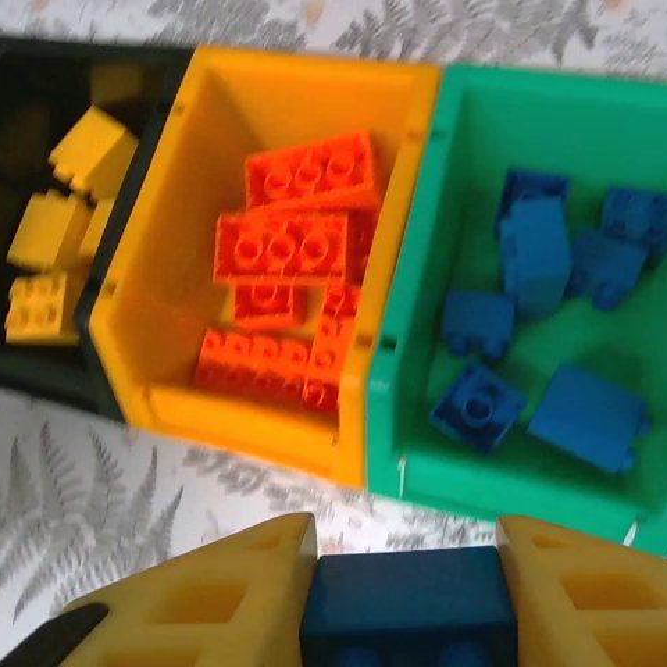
Supposing the image were spun a quarter turn twice, would the blue brick at pixel (585, 416) lie to the left or right of the red-orange lego at pixel (330, 174)? Answer: left
Within the frame, could more equal-width items be lined up side by side to the right of the blue brick at pixel (585, 416) than to its left? Answer: no
If a robot planned a grasp for the yellow-orange bin at pixel (243, 103) assuming it was the size of the red-orange lego at pixel (330, 174), would it overestimate or underestimate the object's width? Answer: underestimate
If your backpack had only a little room left, which would be easier to squeeze in: the red-orange lego at pixel (330, 174) or the yellow-orange bin at pixel (243, 103)? Answer: the red-orange lego
